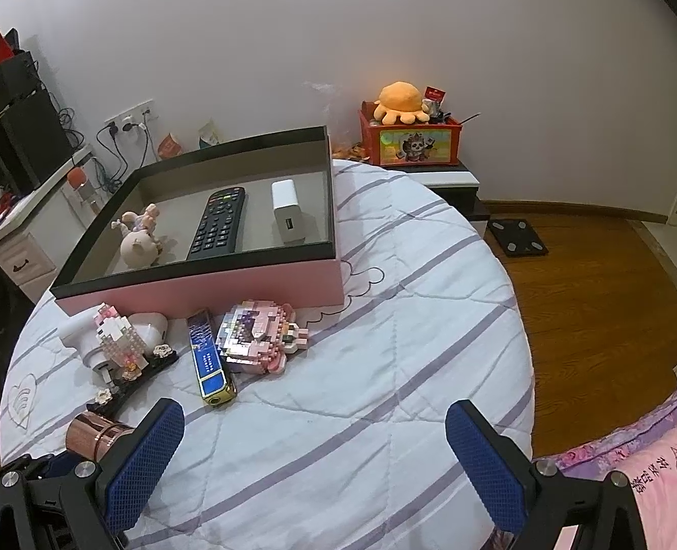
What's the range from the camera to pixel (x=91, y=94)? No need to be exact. 82 cm.
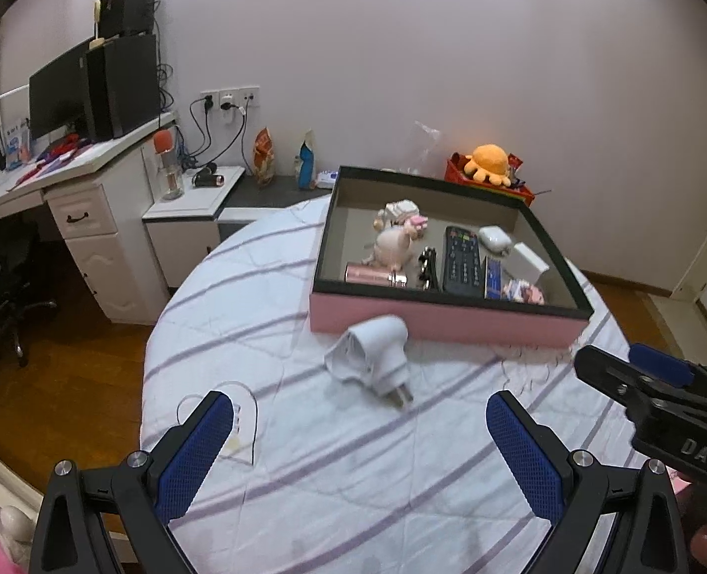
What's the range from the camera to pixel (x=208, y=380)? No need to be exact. 22 cm.
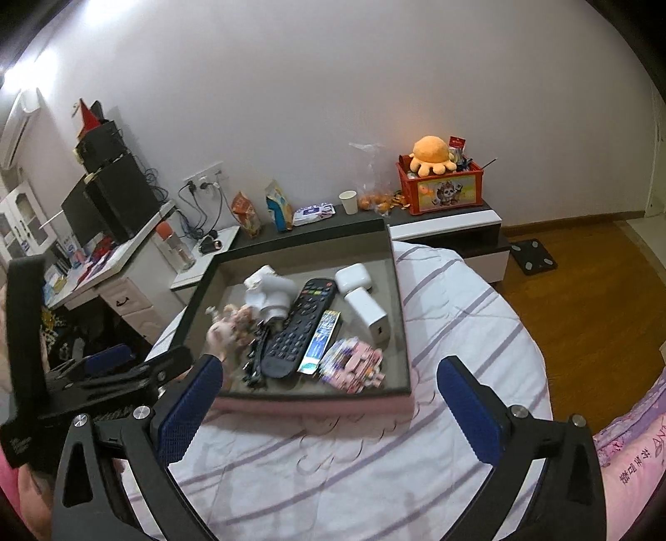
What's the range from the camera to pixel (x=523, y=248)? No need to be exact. 115 cm.
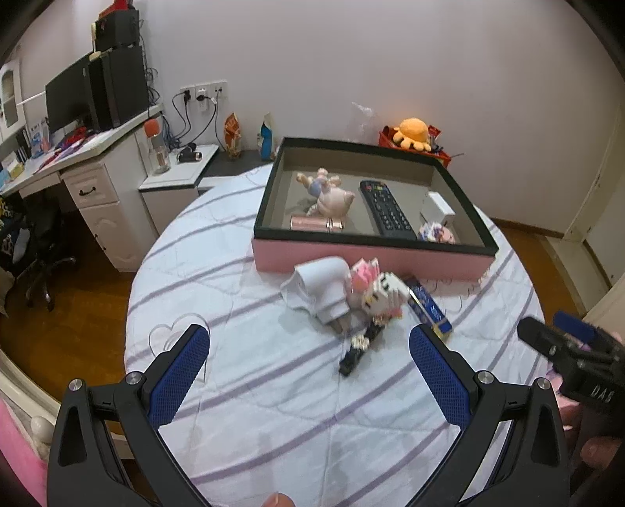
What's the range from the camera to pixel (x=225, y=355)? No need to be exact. 19 cm.
